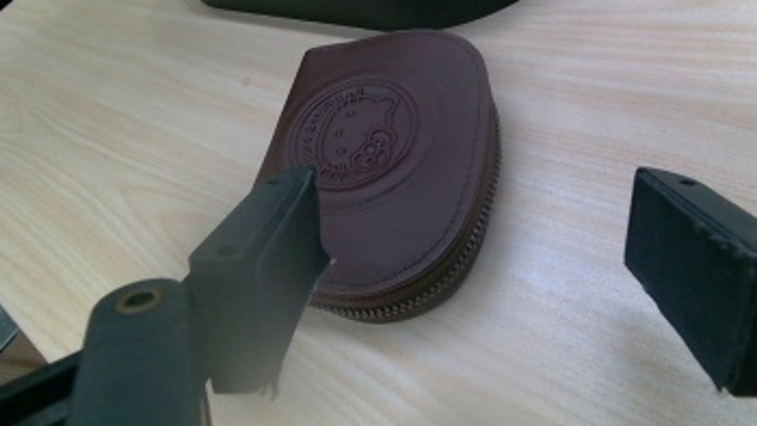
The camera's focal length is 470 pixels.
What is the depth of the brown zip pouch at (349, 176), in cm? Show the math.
Actual size ≈ 8.6 cm
Edges: (258, 176), (496, 176)
Size in pixels = 496 − 258 = 238 px
Depth = focal length × actual size / size in pixels = 470 × 8.6 / 238 = 17.0 cm
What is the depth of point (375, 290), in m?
0.135
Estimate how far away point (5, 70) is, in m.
0.376
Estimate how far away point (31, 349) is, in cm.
21.2
